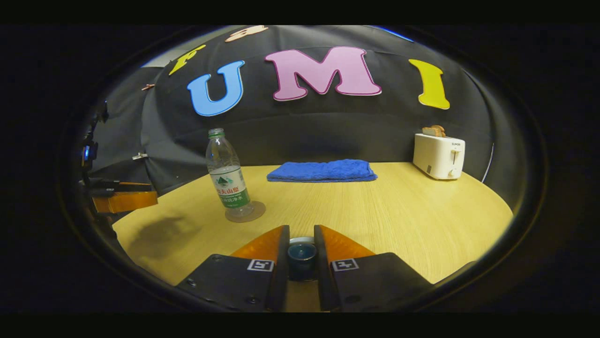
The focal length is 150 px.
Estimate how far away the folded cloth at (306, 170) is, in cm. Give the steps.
Physical size: about 35.3 cm
Edges: (270, 172), (371, 169)
Size in pixels = sqrt((371 - 270)^2 + (172 - 169)^2) = 101 px
Depth = focal length * physical size / size in pixels = 150 * 35.3 / 101 = 52.4 cm
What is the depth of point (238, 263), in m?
0.065
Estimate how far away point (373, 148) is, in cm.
53.2
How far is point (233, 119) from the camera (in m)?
0.579
